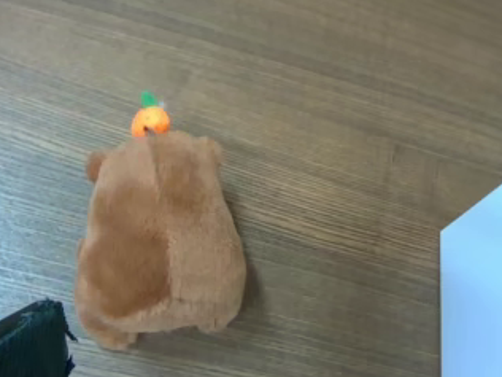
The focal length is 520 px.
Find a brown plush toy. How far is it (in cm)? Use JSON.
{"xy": [159, 253], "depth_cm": 22.1}
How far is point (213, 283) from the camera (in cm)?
23.3
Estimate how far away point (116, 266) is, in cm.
22.0
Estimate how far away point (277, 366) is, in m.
0.291
